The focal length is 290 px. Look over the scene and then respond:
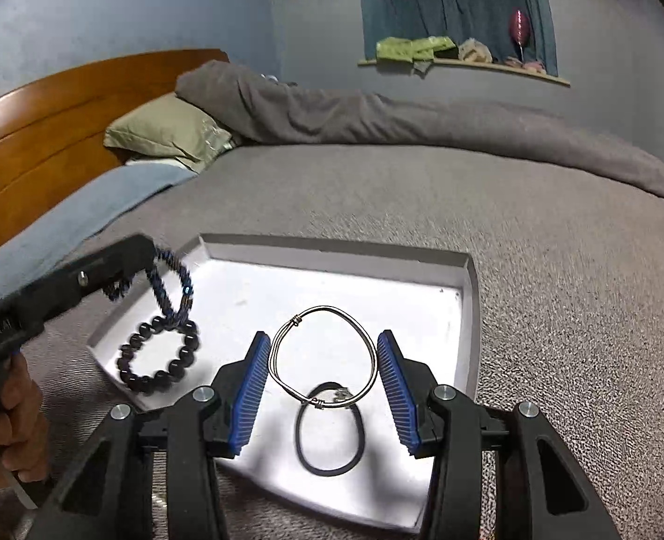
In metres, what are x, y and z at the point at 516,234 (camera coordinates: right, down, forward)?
(0.227, -0.043, 0.299)

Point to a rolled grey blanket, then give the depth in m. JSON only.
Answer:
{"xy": [372, 112], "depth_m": 0.716}

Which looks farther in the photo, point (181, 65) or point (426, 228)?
point (181, 65)

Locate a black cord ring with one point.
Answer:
[330, 431]

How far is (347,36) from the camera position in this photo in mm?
1632

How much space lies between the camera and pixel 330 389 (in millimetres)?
174

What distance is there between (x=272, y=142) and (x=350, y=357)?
840 millimetres

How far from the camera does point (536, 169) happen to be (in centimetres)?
49.5

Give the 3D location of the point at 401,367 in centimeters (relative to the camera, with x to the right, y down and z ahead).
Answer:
(2.4, 3.4, 9.3)

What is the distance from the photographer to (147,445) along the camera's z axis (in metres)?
0.06

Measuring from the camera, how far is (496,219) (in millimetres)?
338

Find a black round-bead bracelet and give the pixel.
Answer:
[159, 353]

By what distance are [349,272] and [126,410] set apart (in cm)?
21.6

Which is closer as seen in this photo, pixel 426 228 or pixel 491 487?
pixel 491 487

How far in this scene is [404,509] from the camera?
0.346ft

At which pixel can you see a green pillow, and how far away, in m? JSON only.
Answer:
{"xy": [166, 131], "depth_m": 0.754}

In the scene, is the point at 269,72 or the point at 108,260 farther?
the point at 269,72

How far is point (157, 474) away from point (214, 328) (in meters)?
0.14

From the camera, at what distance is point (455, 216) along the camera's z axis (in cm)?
35.4

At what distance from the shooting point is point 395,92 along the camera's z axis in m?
1.82

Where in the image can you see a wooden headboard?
(44, 116)

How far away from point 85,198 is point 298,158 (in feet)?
1.94

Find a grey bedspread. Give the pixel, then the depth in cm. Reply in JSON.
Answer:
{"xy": [559, 290], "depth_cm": 20.9}
